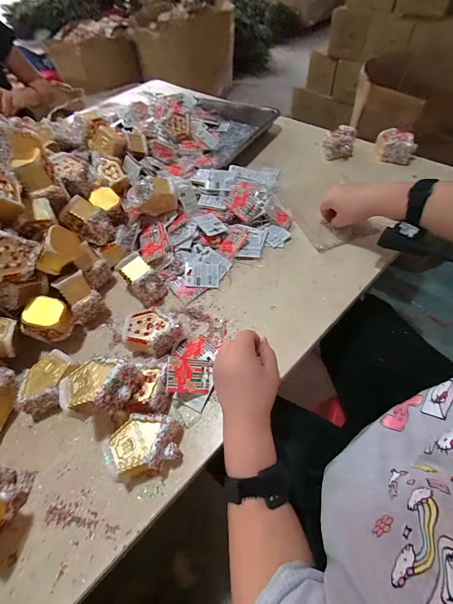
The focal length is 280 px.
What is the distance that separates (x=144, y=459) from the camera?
300 millimetres

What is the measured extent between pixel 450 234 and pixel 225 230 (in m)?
0.344

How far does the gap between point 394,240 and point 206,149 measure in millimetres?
534

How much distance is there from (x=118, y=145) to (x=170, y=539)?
1037 millimetres

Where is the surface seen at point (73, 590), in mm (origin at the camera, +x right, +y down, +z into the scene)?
(-153, 289, 276)

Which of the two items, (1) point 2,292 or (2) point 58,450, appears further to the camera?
(1) point 2,292

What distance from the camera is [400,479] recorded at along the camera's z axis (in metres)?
0.218

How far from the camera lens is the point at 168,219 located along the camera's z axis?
53.3 cm

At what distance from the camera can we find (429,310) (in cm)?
117.3

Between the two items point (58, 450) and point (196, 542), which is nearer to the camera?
point (58, 450)

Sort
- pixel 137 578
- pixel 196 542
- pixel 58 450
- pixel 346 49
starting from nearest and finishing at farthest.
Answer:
pixel 58 450, pixel 137 578, pixel 196 542, pixel 346 49

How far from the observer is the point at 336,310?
44.1cm

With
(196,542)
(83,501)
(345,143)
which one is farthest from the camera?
(196,542)

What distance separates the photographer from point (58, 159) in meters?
0.491

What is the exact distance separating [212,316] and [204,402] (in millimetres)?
139

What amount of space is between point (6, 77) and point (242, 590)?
141.4cm

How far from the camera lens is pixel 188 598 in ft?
2.318

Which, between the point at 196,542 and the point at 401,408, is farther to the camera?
the point at 196,542

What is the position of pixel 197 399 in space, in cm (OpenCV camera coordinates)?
(-3.9, 13.1, 37.1)

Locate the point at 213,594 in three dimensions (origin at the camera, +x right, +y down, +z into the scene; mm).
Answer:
(-35, 774, 732)

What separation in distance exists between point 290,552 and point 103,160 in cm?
69.6

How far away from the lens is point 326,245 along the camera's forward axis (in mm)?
508

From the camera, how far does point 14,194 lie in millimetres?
379
